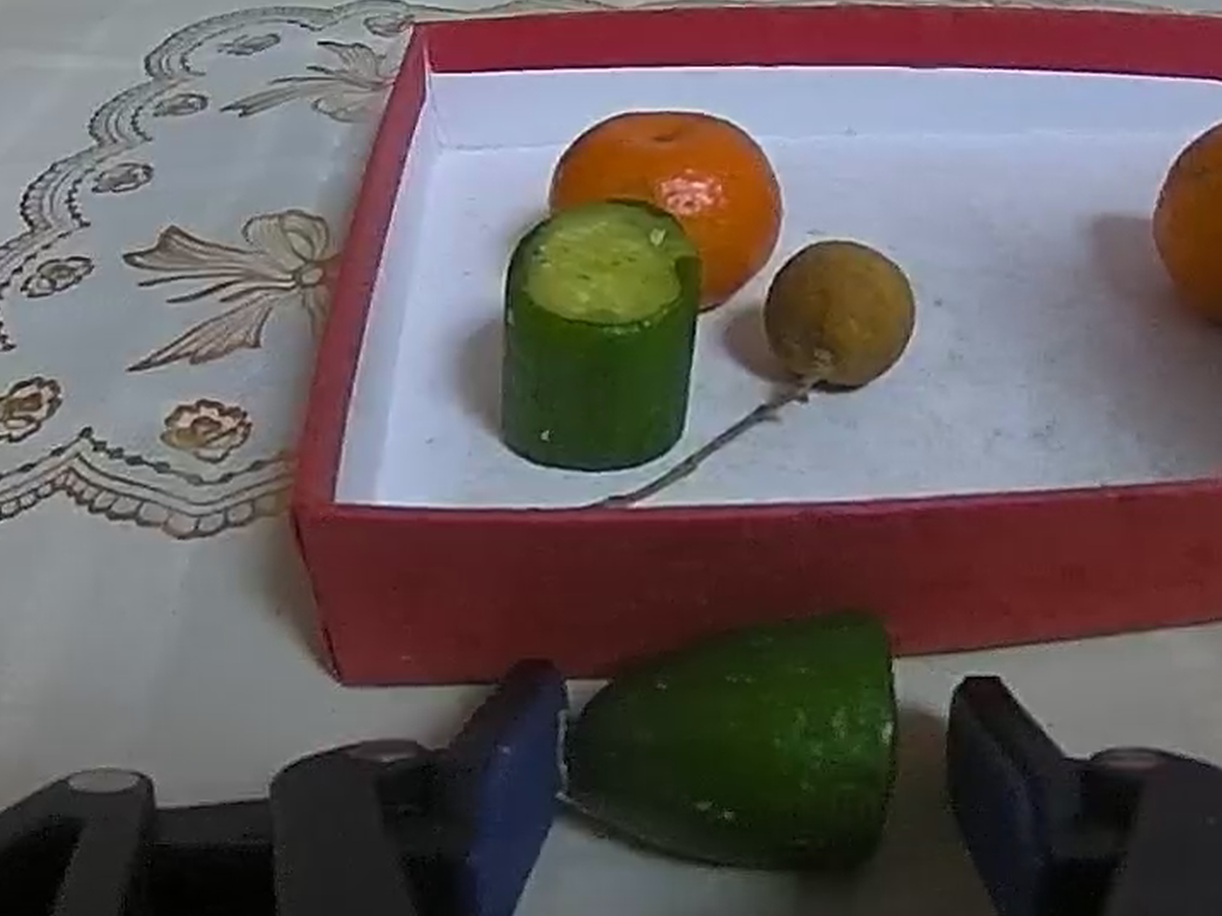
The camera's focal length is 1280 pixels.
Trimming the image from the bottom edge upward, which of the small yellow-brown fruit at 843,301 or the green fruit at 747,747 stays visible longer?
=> The small yellow-brown fruit
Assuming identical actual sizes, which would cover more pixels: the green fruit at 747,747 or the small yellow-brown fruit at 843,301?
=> The green fruit
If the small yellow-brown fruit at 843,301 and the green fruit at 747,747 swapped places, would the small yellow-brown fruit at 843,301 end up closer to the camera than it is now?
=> Yes
